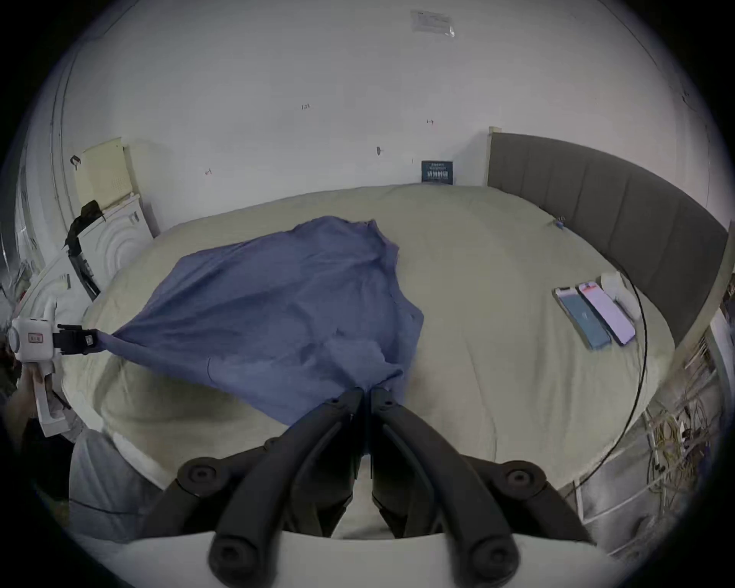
How far away does the spot at (x=453, y=182) sit from the point where this was shot?
A: 69.8 centimeters B: 105.5 centimeters
Answer:
B: 105.5 centimeters
Camera distance of the spot at (x=528, y=361)?
A: 48.9 centimeters B: 10.2 centimeters C: 106.9 centimeters D: 22.3 centimeters
Answer:
D: 22.3 centimeters
Is the spot at (x=533, y=417) less than 29 centimeters from the camera?
A: Yes B: No
Answer:
A: Yes
How much more distant from the viewpoint is the spot at (x=234, y=220) than the spot at (x=495, y=428)?
A: 64.5 centimeters B: 121.3 centimeters C: 227.9 centimeters
Answer:
A: 64.5 centimeters
Between the spot at (x=495, y=428) and the spot at (x=234, y=220), what's the distance?
A: 63.6 centimeters B: 108.1 centimeters
Answer:
B: 108.1 centimeters
Which is at less depth: the spot at (x=488, y=164) or the spot at (x=436, y=196)?
A: the spot at (x=488, y=164) B: the spot at (x=436, y=196)
Answer:
B: the spot at (x=436, y=196)
